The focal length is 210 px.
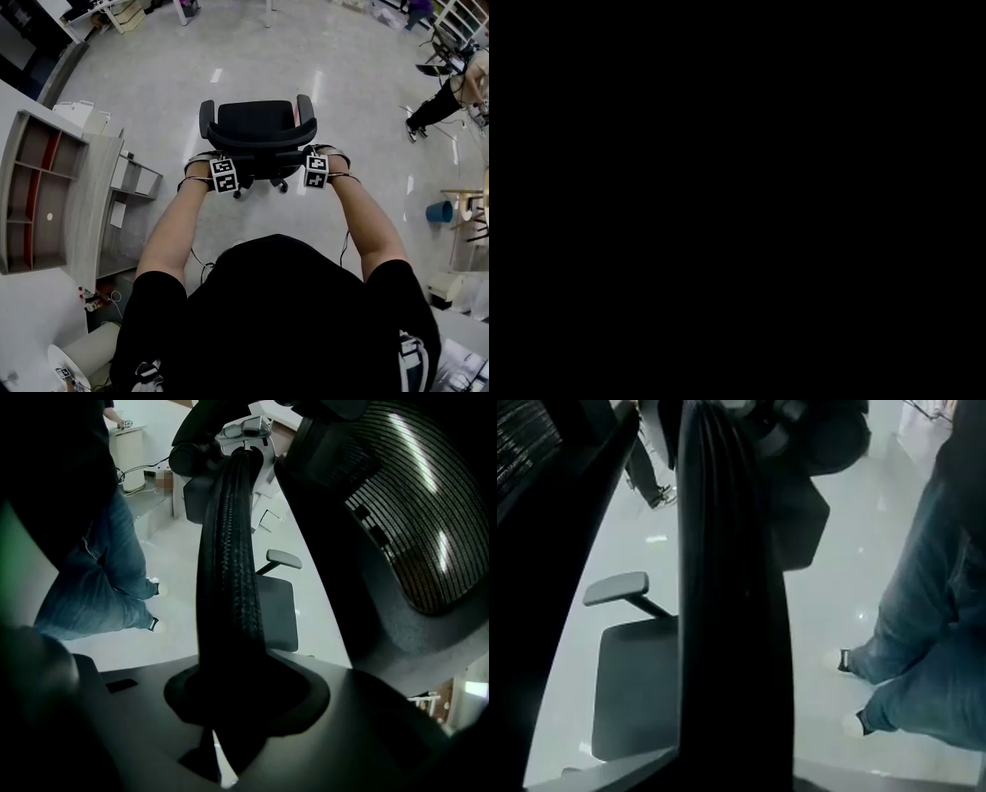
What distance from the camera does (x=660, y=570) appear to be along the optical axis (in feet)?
4.838

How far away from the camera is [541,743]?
848 millimetres

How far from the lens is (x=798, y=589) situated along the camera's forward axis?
48.83 inches

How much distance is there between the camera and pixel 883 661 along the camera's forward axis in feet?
2.376

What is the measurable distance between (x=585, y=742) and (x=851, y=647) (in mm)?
1639

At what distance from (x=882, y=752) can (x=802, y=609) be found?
0.806m

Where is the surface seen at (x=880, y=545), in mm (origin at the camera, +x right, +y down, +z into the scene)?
(919, -358, 1347)

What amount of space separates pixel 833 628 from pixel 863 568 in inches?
18.36

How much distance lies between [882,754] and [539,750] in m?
2.161

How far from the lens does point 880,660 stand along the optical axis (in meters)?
0.730

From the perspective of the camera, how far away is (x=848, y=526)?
4.810 ft

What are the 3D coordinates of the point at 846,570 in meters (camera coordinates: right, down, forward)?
(0.626, -0.164, 1.271)

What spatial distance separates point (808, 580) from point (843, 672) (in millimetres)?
553

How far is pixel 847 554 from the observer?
133.9cm

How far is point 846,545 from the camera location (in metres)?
1.375

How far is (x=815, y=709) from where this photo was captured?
88.8cm

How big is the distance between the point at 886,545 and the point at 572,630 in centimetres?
237.5

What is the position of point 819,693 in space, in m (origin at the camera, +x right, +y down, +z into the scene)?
(0.384, 0.442, 0.922)
